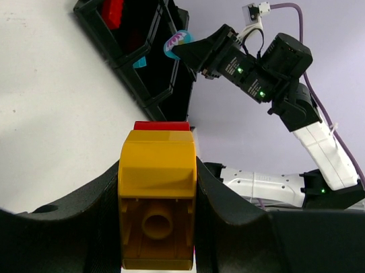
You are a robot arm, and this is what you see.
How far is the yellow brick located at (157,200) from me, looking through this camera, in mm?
I'd estimate 108 mm.

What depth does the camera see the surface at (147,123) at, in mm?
I'd estimate 143 mm.

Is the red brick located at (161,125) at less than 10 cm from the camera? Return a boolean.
False

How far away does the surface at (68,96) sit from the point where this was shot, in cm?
About 38.9 cm from the camera.

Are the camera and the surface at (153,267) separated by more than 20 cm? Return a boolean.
False

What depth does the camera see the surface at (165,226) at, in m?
0.109 m, roughly.

